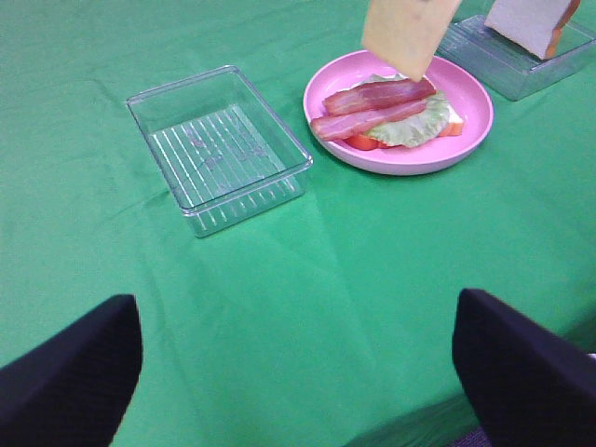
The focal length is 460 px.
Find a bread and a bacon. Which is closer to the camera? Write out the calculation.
Bread: pixel (533, 23), depth ≈ 61.0 cm
Bacon: pixel (330, 128), depth ≈ 49.3 cm
Compare the depths: 49.3 < 61.0
Closer to the camera: bacon
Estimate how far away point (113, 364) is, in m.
0.103
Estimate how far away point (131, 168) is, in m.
0.502
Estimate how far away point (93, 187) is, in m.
0.485
